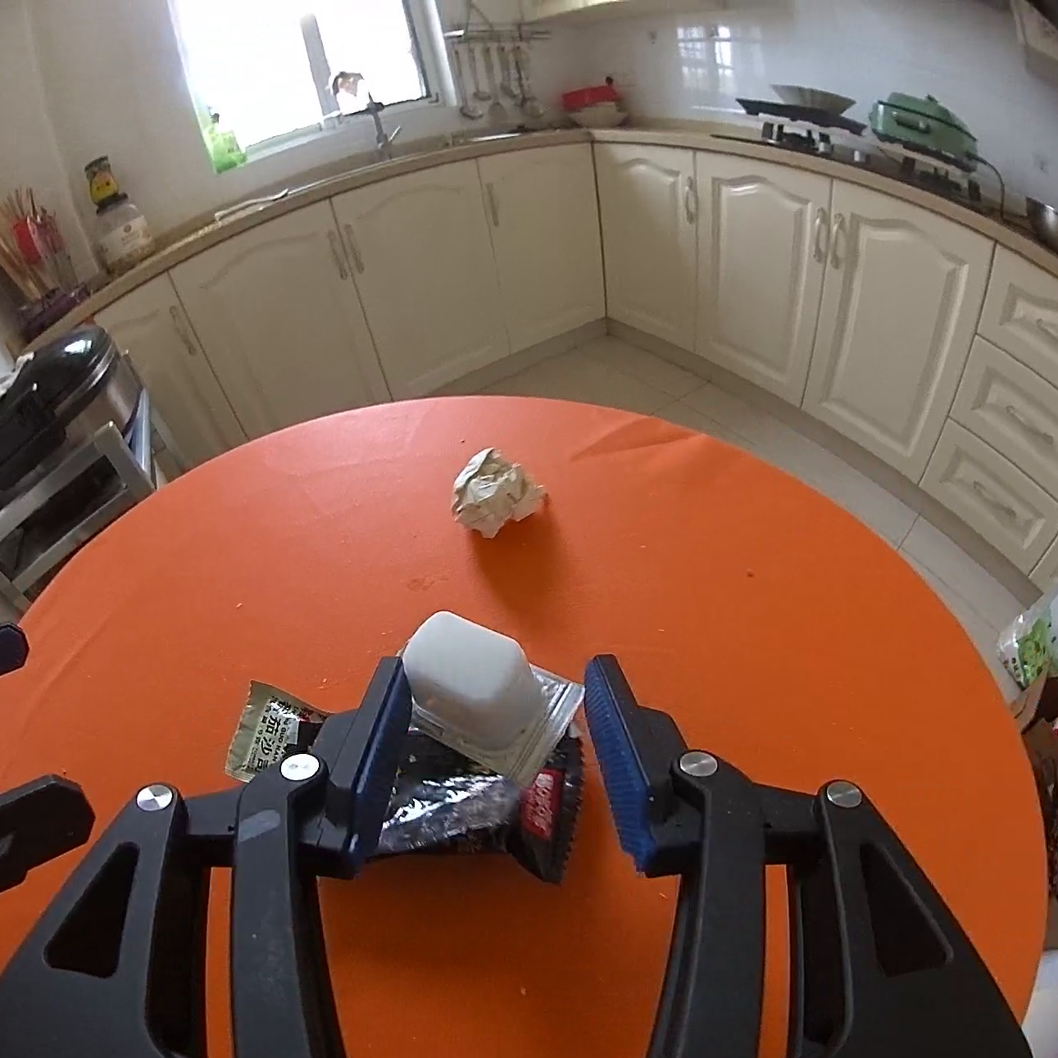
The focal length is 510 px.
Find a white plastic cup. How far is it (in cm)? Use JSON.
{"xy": [465, 684], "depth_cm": 11.5}
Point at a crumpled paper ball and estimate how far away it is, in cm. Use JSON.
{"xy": [496, 491], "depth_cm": 19.4}
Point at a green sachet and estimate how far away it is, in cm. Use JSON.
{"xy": [262, 728], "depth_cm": 15.0}
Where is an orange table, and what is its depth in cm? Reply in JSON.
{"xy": [791, 656], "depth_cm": 15.2}
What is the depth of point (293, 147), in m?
1.209
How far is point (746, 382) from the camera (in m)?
1.325
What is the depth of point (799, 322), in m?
1.041
